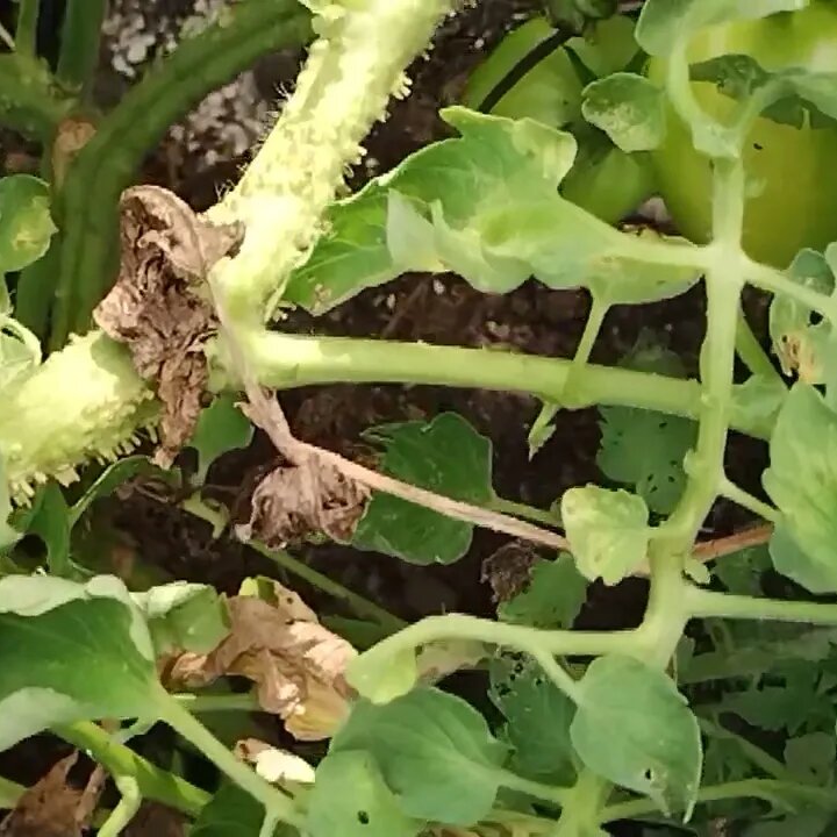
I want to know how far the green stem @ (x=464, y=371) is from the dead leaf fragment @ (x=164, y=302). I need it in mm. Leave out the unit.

58

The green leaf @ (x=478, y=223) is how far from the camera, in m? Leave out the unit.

0.457

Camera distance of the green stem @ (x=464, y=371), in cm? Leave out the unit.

48.6

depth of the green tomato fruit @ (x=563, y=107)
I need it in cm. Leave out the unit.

57.8

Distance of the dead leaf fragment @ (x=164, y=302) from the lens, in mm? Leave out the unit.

475

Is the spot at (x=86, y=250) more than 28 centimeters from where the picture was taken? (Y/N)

Y

